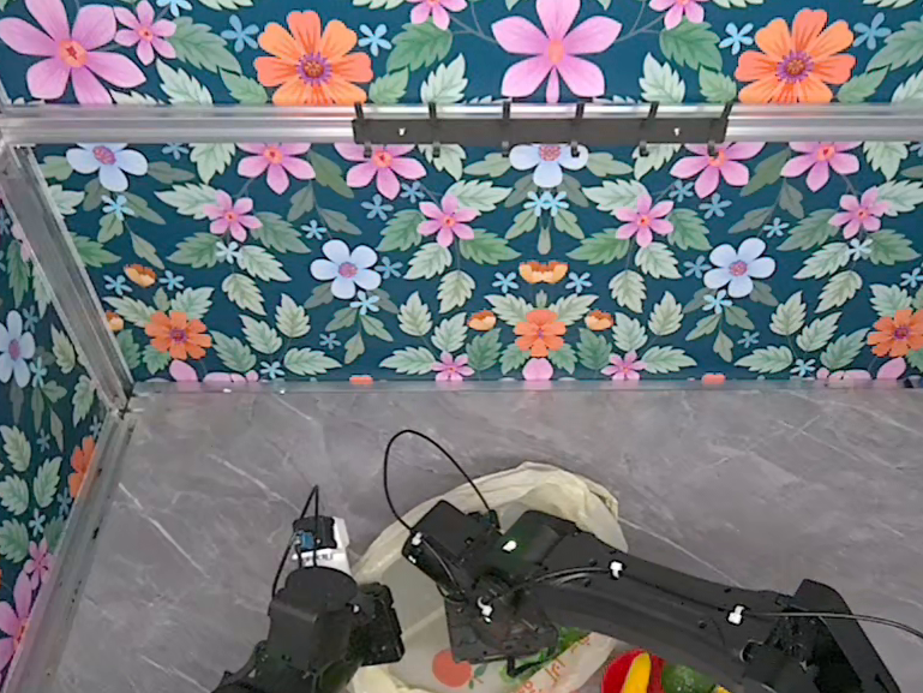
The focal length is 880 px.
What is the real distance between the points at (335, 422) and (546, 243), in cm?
36.9
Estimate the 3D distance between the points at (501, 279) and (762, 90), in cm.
37.8
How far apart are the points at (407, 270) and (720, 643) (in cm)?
71.3
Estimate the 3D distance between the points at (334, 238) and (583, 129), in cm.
33.9
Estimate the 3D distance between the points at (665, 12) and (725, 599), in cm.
61.5
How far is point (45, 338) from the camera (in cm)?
110.7
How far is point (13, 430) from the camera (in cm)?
103.3
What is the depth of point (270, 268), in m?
1.11
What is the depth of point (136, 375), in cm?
125.9
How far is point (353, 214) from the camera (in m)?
1.06
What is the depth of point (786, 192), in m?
1.04
